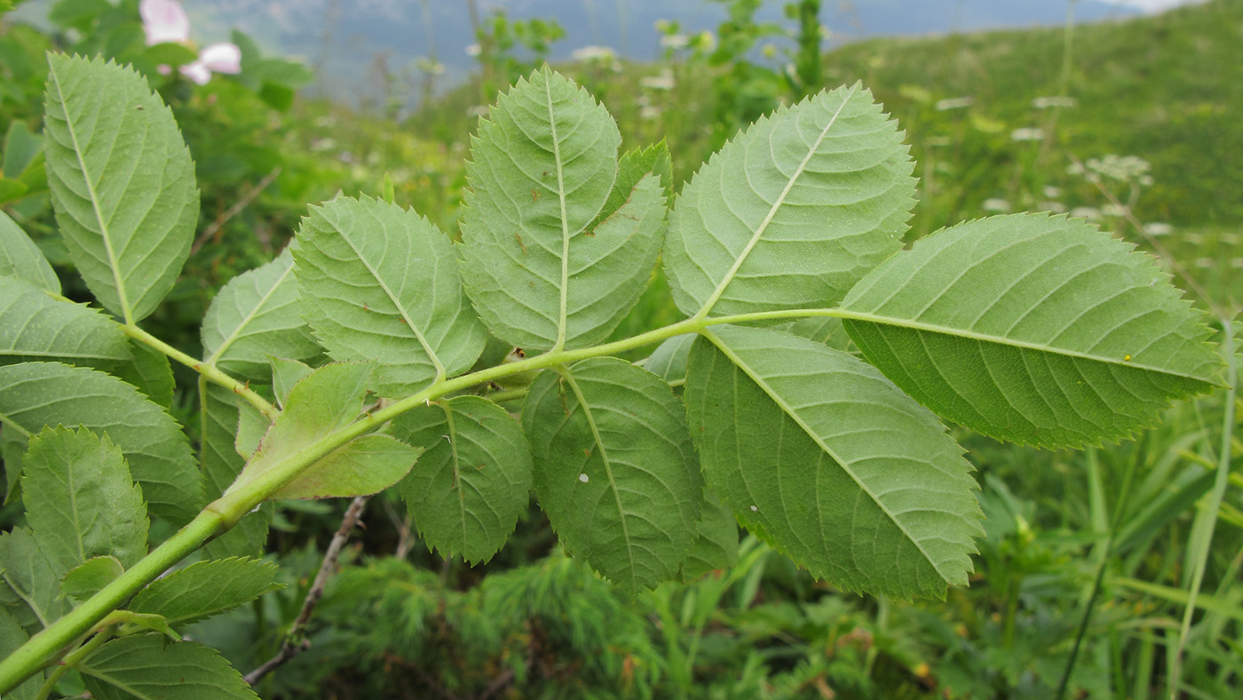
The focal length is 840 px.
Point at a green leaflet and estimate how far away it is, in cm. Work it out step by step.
Pixel: (1032, 330)
Endpoints: (845, 300), (1218, 360)
Apparent size = sqrt((1218 - 845)**2 + (360 - 300)**2) = 378 px
True size ~ 3.7 cm
Distance = focal length * true size / apparent size = 840 * 3.7 / 378 = 8.2 cm
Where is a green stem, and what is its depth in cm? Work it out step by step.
Pixel: (204, 370)
Endpoints: (123, 325), (279, 413)
Apparent size = sqrt((279 - 123)**2 + (413 - 325)**2) = 179 px
True size ~ 1.9 cm
Distance = focal length * true size / apparent size = 840 * 1.9 / 179 = 8.9 cm
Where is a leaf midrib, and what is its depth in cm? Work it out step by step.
Pixel: (1009, 344)
Endpoints: (838, 310), (1211, 380)
Apparent size = sqrt((1211 - 838)**2 + (380 - 310)**2) = 380 px
True size ~ 3.8 cm
Distance = focal length * true size / apparent size = 840 * 3.8 / 380 = 8.4 cm
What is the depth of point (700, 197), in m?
0.09
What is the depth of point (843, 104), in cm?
9.2
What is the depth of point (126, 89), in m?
0.10
